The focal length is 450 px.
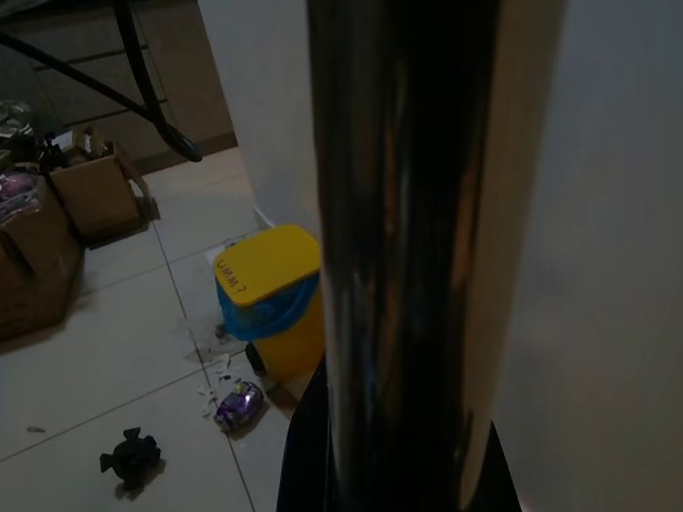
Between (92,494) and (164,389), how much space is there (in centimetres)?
25.3

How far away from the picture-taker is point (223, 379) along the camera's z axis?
1.07m

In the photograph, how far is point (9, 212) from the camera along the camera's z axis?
130.7 centimetres

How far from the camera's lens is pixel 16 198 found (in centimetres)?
134.5

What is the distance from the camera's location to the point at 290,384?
102.0cm

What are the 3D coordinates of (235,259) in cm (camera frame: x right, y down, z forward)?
(-24.3, 0.8, 102.8)

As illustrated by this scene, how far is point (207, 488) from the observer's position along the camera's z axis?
86.0 centimetres

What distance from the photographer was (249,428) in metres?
0.95

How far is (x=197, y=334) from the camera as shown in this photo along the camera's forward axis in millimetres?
1207

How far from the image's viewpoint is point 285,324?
3.095 feet

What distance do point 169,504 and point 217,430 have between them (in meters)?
0.16

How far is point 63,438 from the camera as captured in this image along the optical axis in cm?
100.7

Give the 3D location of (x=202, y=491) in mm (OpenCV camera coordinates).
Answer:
(-267, 451, 857)

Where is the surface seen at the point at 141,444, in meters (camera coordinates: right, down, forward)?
(-0.410, 0.387, 0.915)
